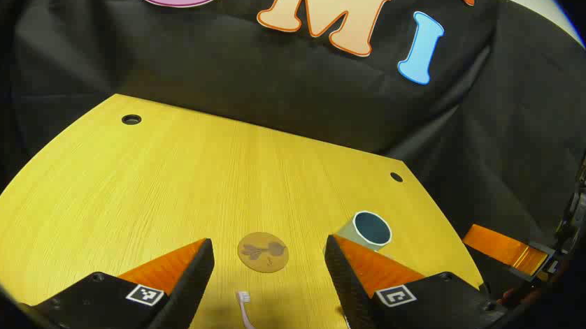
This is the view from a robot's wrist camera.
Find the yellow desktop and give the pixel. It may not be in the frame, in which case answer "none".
<140, 185>
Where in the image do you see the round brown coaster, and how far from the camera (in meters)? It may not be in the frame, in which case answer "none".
<263, 251>, 0.331 m
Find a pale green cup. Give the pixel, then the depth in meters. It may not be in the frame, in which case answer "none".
<367, 230>, 0.341 m
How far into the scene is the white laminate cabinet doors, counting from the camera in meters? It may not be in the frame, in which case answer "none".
none
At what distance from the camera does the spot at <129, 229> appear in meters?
0.256
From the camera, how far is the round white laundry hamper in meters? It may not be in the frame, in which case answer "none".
none
